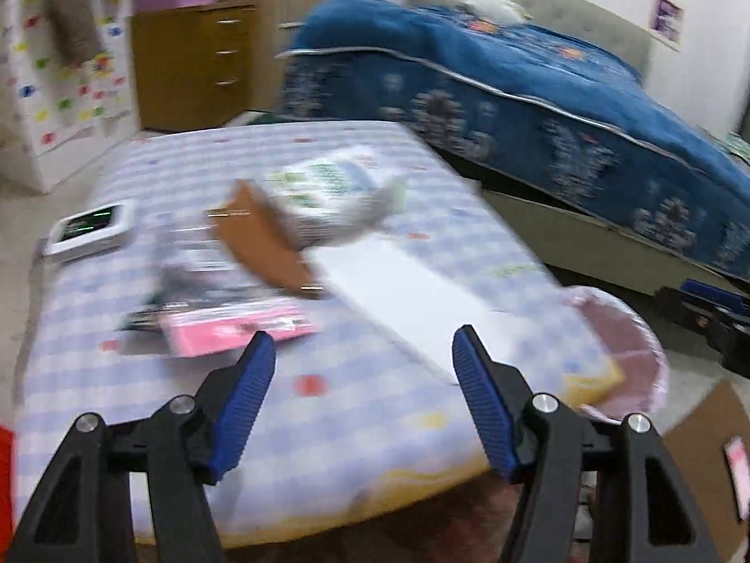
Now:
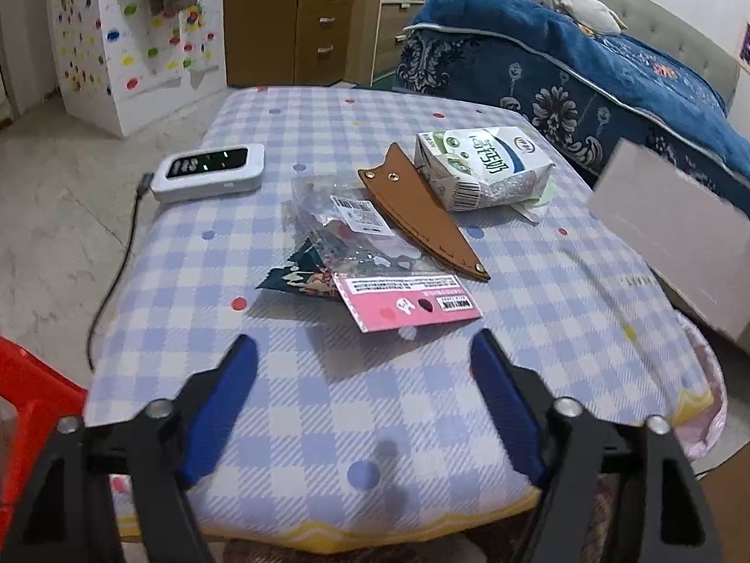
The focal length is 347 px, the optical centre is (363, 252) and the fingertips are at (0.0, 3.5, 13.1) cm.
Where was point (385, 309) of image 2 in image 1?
[206, 337]
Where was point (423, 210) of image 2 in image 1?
[263, 242]
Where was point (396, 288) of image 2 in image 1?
[224, 317]
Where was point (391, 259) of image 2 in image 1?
[227, 291]
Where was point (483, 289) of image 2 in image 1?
[325, 305]
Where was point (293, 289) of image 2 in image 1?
[144, 328]
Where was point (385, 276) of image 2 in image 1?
[217, 307]
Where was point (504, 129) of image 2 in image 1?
[356, 148]
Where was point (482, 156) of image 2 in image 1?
[328, 184]
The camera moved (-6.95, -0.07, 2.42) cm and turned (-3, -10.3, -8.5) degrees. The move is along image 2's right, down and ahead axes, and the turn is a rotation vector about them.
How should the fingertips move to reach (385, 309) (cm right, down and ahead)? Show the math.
Same point in image 1: (206, 337)
Lens distortion: too large to triangulate
Depth ≈ 16.3 cm
Right of the camera = (x − centre x) × depth / focal length = (385 − 363) × 16.3 / 347 = 1.0 cm
Down from the camera = (y − centre y) × depth / focal length = (309 − 252) × 16.3 / 347 = 2.7 cm
Offset = (right, down, depth) − fingertips = (1.0, 2.7, 16.3) − (0.0, 3.5, 13.1) = (1.0, -0.8, 3.2) cm
Is that point where the fingertips would close? no
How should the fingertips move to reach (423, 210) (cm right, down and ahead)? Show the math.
Same point in image 1: (263, 242)
Lens distortion: small
With the camera's turn undone = (263, 242) rotated by (3, 10.3, 8.5) degrees = (331, 215)
Parallax in x = 331 − 423 = -92 px
Pixels from centre = 331 − 363 = -32 px
Depth = (focal length × move right − pixels from centre × move ahead) / parallax = (347 × (-6.95) − (-32) × 2.42) / (-92) = (-2411.65 − (-77.44)) / (-92) = -2334.21 / (-92) = 25.4 cm
Right of the camera = (x − centre x) × depth / focal length = (423 − 363) × 25.4 / 347 = 4.4 cm
Down from the camera = (y − centre y) × depth / focal length = (210 − 252) × 25.4 / 347 = -3.1 cm
Offset = (right, down, depth) − fingertips = (4.4, -3.1, 25.4) − (0.0, 3.5, 13.1) = (4.4, -6.6, 12.3) cm
Is that point where the fingertips would close? no
